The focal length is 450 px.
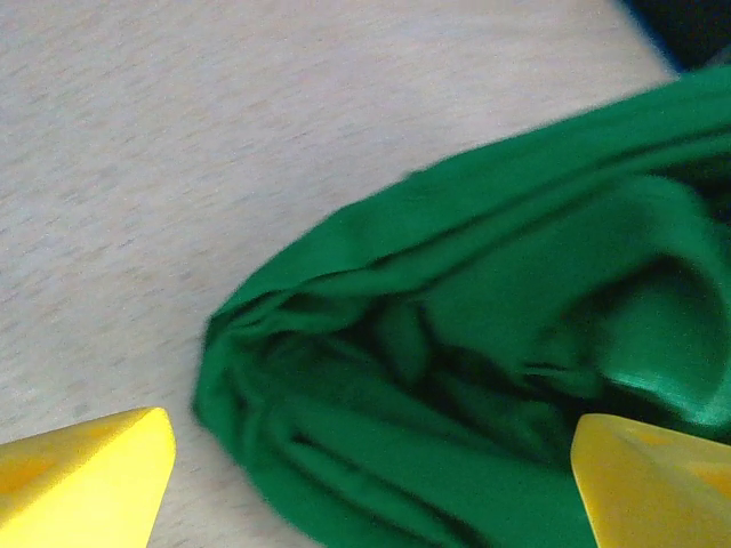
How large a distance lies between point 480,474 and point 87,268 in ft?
0.739

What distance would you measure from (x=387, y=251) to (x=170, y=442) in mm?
101

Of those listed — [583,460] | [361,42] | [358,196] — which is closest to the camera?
[583,460]

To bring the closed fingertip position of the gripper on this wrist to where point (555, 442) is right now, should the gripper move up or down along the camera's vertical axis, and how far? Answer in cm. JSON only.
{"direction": "down", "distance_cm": 3.6}

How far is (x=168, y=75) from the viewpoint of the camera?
314mm

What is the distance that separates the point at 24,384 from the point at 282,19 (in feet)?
1.087

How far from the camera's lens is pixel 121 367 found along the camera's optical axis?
0.742ft

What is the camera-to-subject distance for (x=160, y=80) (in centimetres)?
31.0

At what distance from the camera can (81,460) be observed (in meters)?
0.069

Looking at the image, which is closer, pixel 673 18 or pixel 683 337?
pixel 683 337

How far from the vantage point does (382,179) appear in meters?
0.337

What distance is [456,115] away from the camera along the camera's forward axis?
1.307 feet

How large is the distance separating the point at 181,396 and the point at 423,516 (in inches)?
5.27

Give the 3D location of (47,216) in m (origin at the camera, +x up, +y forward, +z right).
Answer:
(0.032, 0.246, -0.178)

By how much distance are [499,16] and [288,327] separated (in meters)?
0.467

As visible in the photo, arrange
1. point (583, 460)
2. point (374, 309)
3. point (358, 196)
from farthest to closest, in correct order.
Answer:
point (358, 196), point (374, 309), point (583, 460)

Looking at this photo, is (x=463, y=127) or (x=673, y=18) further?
(x=673, y=18)

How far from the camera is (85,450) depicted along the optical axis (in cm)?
7.2

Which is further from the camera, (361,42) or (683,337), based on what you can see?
(361,42)

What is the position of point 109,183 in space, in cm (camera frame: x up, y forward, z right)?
(5.4, 26.6, -15.5)

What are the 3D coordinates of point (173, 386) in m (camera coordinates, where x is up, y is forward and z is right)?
(-0.059, 0.230, -0.100)

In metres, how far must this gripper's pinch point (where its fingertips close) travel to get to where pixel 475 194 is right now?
0.102

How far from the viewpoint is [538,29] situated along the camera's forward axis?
1.694 feet

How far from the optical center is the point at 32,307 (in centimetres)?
22.4

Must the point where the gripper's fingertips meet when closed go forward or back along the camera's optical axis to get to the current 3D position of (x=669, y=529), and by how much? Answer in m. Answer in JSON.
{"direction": "back", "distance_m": 0.028}

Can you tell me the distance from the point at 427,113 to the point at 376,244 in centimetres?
25.5

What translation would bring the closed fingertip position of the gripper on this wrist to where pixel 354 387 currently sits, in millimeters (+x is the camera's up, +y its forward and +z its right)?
(-24, 133, -7)
